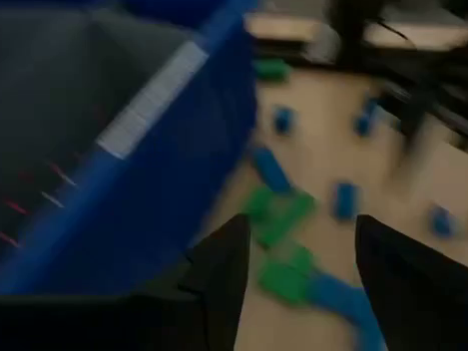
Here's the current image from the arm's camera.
- TCP lateral offset to the grey divider at (64, 73): Left: 24.6 centimetres.
- TCP lateral offset to the narrow green block at (276, 229): Left: 1.0 centimetres.
- TCP lateral offset to the long blue block at (271, 175): Left: 1.7 centimetres.
- Up/down (gripper camera) from the gripper's centerline to the grey divider at (64, 73): Up.
